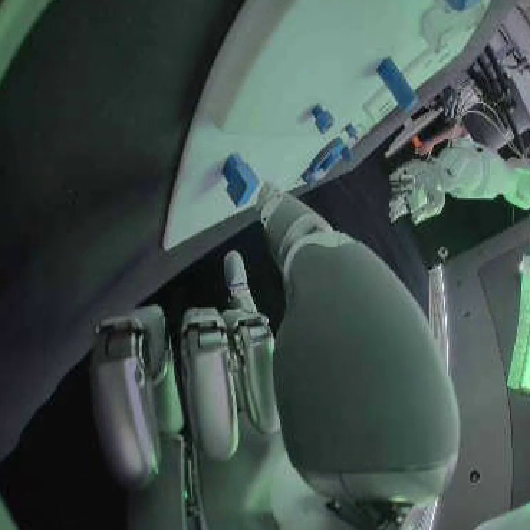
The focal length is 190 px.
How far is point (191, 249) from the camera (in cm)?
23.5
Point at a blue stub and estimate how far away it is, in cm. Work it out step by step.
Position in the image: (242, 181)
Opposite edges: (227, 185), (253, 172)
Size in the image = √((253 - 227)² + (185 - 172)²) = 29 px
Physical size ≈ 2.0 cm
Depth = focal length × physical size / size in the image = 190 × 2.0 / 29 = 13.1 cm
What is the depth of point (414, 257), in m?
2.116
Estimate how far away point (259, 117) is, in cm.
9.3
